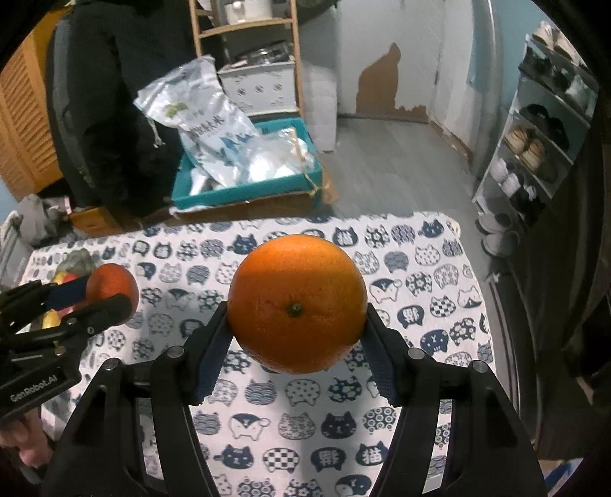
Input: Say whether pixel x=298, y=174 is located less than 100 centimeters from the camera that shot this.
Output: yes
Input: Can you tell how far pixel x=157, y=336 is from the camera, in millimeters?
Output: 289 millimeters
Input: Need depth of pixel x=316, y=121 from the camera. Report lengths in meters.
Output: 1.007 meters
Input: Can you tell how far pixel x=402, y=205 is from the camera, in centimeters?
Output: 92.1 centimeters
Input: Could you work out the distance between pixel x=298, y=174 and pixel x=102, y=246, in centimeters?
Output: 45.7 centimeters
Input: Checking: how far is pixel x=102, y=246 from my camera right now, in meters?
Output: 0.381 meters
